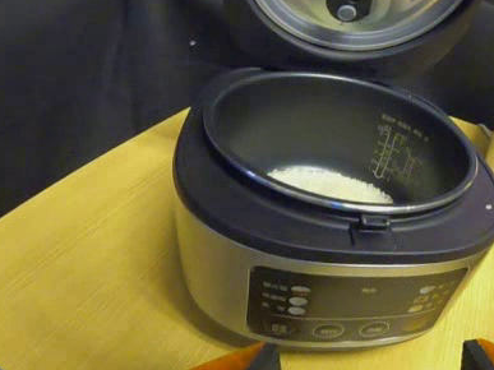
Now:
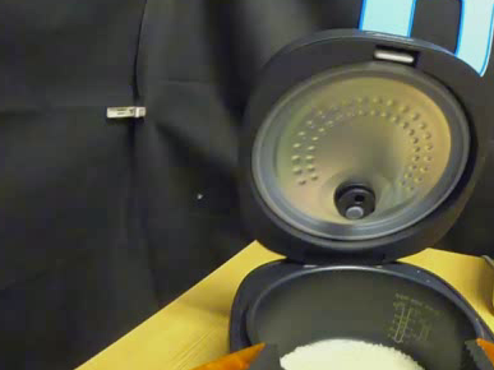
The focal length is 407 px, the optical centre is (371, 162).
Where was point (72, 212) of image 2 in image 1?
[59, 62]
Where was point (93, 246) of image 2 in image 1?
[77, 99]
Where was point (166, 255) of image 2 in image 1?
[151, 111]
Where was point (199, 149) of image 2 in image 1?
out of view
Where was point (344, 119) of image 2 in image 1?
out of view
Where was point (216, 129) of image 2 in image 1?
out of view
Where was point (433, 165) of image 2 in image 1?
out of view
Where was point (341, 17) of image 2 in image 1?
out of view
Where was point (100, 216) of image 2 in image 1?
[87, 67]
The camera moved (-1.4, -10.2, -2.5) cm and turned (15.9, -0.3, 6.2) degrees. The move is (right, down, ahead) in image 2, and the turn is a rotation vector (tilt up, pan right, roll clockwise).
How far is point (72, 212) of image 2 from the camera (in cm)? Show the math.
Match in image 1: (59, 62)
Lens distortion: too large to triangulate
Depth ≈ 68.6 cm
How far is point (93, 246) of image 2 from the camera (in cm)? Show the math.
Match in image 1: (77, 99)
Lens distortion: too large to triangulate
Depth ≈ 74.8 cm
